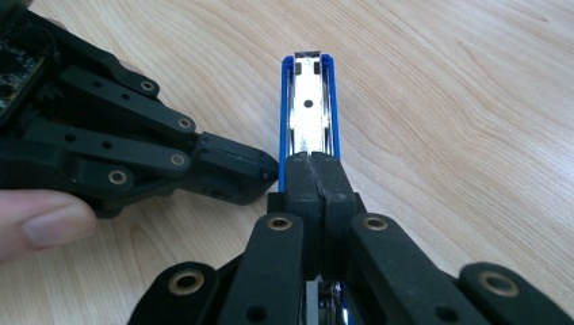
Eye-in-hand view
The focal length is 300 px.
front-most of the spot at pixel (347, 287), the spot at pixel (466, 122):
the spot at pixel (347, 287)
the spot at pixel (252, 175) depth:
125 millimetres
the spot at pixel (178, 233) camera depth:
146 millimetres
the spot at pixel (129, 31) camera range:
224 millimetres
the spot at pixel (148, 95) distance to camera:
121 millimetres
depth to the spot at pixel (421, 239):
136 millimetres
